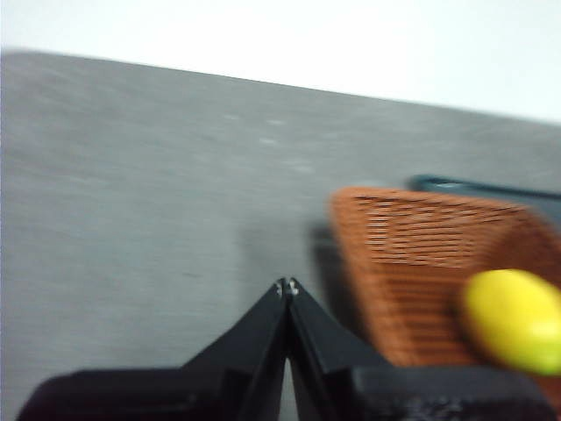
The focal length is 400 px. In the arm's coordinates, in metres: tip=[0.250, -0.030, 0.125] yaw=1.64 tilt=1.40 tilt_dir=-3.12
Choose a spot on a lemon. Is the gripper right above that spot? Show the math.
Lemon: pixel (514, 320)
Going straight down, the gripper lands: below the image
Gap right in the image: about 0.152 m
Gap up in the image: about 0.072 m
Image right, in the arm's axes = (cos(yaw), sin(yaw)) = (cos(1.64), sin(1.64)) = (-0.069, 0.998)
Image up, in the arm's axes = (-sin(yaw), cos(yaw)) = (-0.998, -0.069)
Move = gap right * image right + gap up * image up = 0.152 * (-0.069, 0.998) + 0.072 * (-0.998, -0.069) = (-0.082, 0.147) m
Target = tip + move = (0.250, -0.030) + (-0.082, 0.147) = (0.168, 0.117) m
Distance to move = sqrt((-0.082)^2 + 0.147^2) = 0.168 m
Lined up (within 0.02 m)? 0.168 >= 0.02, so no
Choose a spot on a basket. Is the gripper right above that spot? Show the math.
Basket: pixel (422, 262)
Going straight down, the gripper lands: below the image
Gap right in the image: about 0.139 m
Gap up in the image: about 0.168 m
Image right, in the arm's axes = (cos(yaw), sin(yaw)) = (cos(1.64), sin(1.64)) = (-0.069, 0.998)
Image up, in the arm's axes = (-sin(yaw), cos(yaw)) = (-0.998, -0.069)
Move = gap right * image right + gap up * image up = 0.139 * (-0.069, 0.998) + 0.168 * (-0.998, -0.069) = (-0.177, 0.127) m
Target = tip + move = (0.250, -0.030) + (-0.177, 0.127) = (0.073, 0.097) m
Distance to move = sqrt((-0.177)^2 + 0.127^2) = 0.218 m
Lined up (within 0.02 m)? 0.218 >= 0.02, so no
